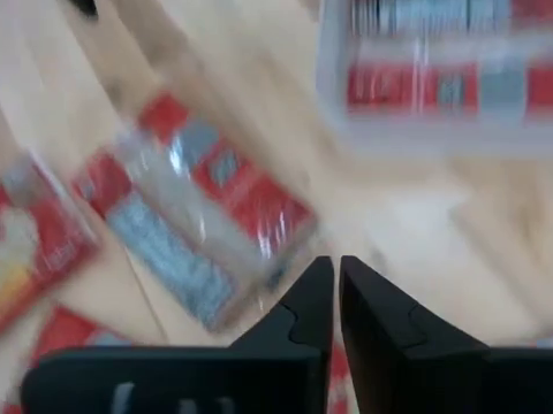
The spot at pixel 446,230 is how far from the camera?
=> ~22.9 centimetres
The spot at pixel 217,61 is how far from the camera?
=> ~30.6 centimetres
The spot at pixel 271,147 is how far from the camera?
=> ~27.3 centimetres
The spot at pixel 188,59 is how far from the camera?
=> ~31.3 centimetres
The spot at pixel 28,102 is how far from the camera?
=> ~34.1 centimetres
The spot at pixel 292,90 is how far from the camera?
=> ~28.2 centimetres
